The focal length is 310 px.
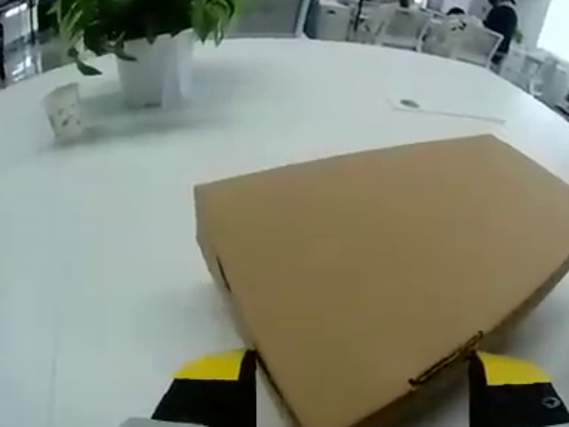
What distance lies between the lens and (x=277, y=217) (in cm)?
15.7

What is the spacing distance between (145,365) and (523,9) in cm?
688.8

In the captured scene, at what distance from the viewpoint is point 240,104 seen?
1.655ft

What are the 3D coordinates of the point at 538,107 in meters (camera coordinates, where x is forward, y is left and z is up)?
(0.743, -0.811, 0.371)

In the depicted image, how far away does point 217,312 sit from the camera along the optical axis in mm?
226

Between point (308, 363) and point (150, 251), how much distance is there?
21.3cm

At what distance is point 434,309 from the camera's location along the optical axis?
0.379 ft

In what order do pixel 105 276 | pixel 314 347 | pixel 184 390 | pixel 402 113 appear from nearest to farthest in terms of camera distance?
pixel 184 390
pixel 314 347
pixel 105 276
pixel 402 113

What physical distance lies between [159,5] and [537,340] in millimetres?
611

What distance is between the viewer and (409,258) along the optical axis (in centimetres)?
13.6

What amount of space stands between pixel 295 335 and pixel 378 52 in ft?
3.372

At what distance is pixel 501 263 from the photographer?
5.25 inches

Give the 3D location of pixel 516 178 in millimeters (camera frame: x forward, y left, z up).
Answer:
(199, -181, 30)

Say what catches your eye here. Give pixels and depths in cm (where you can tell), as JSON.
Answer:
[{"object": "box", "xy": [388, 273], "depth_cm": 13.0}, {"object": "white table", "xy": [48, 251]}]

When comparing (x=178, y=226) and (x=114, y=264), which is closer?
(x=114, y=264)

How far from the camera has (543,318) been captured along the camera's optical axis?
20.6cm

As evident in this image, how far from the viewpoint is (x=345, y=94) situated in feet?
1.850

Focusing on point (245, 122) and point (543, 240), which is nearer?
point (543, 240)
